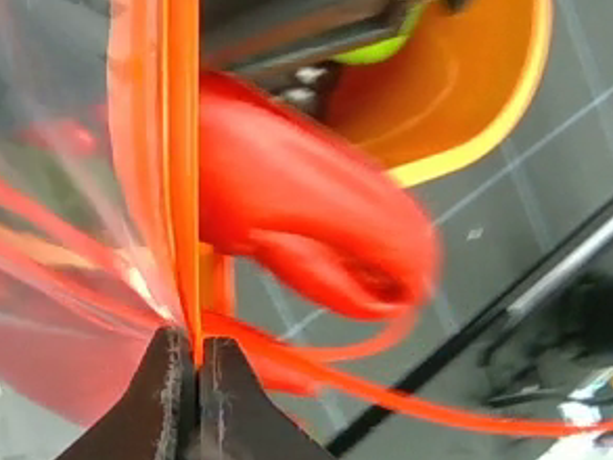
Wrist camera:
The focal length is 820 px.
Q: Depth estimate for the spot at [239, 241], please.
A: about 0.158 m
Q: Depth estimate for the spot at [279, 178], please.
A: about 0.151 m
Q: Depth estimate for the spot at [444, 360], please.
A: about 0.551 m
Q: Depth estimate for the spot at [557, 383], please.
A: about 0.593 m
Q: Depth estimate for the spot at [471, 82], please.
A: about 0.365 m
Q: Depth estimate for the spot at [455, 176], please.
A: about 0.557 m
